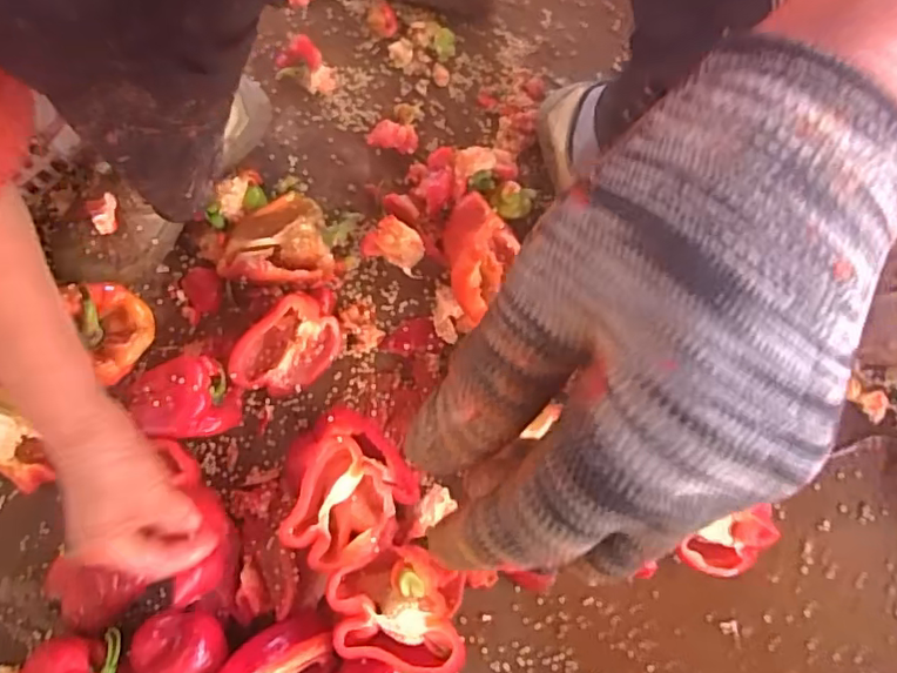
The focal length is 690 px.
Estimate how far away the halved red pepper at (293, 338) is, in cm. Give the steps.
Edge pixels: (326, 304), (241, 389)
Actual span ≈ 11.1 cm
Apparent span = √((326 − 241)² + (389 − 304)²) = 120 px
Depth = focal length × actual span / apparent span = 690 × 11.1 / 120 = 63.8 cm
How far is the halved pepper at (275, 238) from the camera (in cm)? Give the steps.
Edge pixels: (217, 261), (334, 261)
Actual span ≈ 10.9 cm
Apparent span = 334 − 217 = 117 px
Depth = focal length × actual span / apparent span = 690 × 10.9 / 117 = 64.3 cm
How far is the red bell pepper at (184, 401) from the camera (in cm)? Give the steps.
Edge pixels: (125, 399), (241, 399)
Actual span ≈ 10.5 cm
Apparent span = 241 − 125 = 116 px
Depth = focal length × actual span / apparent span = 690 × 10.5 / 116 = 62.5 cm
